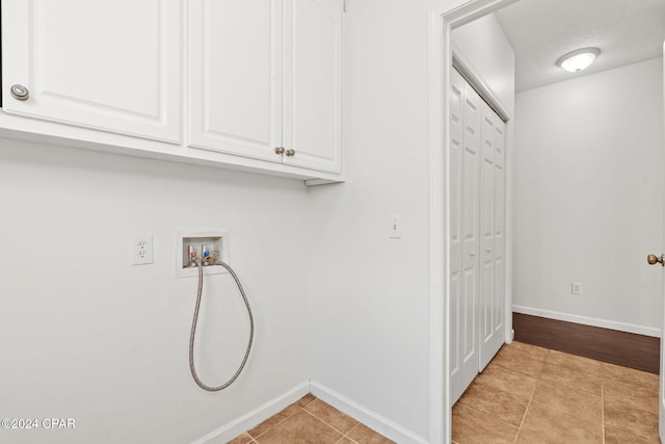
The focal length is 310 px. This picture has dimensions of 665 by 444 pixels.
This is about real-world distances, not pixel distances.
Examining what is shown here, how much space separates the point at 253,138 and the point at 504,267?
244cm

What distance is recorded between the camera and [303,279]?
1.88m

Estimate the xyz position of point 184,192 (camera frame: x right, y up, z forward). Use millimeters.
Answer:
(-648, 127, 1350)

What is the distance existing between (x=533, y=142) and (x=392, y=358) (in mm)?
3169

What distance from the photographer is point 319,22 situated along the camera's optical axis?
155 cm

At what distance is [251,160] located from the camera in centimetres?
130

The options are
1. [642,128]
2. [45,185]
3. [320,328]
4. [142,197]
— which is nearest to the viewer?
[45,185]

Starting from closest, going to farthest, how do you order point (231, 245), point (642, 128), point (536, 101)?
1. point (231, 245)
2. point (642, 128)
3. point (536, 101)

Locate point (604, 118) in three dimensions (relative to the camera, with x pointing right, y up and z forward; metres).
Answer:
(2.70, 1.03, 3.06)

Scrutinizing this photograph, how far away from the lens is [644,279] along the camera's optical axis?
289 cm

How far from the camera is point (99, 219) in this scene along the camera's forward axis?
112 centimetres

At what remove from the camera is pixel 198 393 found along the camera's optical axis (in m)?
1.40

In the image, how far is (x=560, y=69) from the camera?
3.04 metres

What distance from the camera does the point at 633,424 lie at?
1.63 meters

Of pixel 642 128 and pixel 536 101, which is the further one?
pixel 536 101

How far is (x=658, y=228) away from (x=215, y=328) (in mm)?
3780

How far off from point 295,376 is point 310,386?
0.45ft

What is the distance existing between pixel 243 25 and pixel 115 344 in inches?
53.1

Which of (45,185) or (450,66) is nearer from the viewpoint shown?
(45,185)

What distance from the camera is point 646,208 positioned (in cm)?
286

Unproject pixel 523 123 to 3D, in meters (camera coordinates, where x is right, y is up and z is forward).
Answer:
(2.18, 1.13, 3.53)

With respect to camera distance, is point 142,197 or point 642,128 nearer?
point 142,197

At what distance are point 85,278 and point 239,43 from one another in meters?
1.06
